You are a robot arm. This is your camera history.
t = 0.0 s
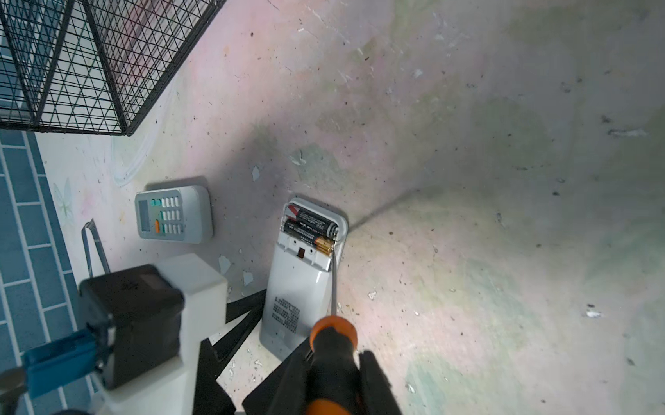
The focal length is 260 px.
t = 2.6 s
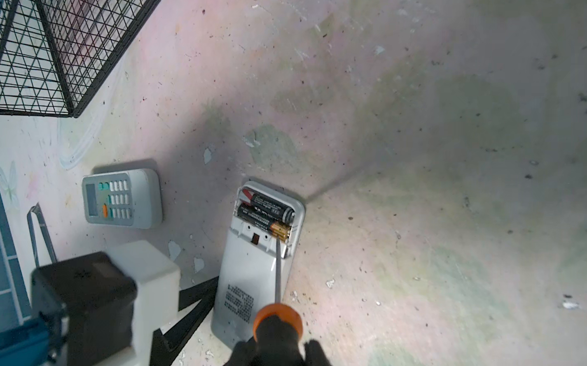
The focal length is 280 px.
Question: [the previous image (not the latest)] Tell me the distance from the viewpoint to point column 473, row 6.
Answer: The z-distance from the camera to point column 473, row 6 is 141 millimeters.

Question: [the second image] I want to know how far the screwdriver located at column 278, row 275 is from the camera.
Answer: From the lens, the screwdriver located at column 278, row 275 is about 188 millimeters away.

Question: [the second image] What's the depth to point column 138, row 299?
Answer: The estimated depth of point column 138, row 299 from the camera is 102 millimeters.

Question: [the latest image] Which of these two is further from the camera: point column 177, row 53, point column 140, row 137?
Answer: Seen from the camera, of point column 177, row 53 and point column 140, row 137 the further one is point column 140, row 137.

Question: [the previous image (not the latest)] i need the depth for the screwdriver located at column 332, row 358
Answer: The estimated depth of the screwdriver located at column 332, row 358 from the camera is 76 millimeters.

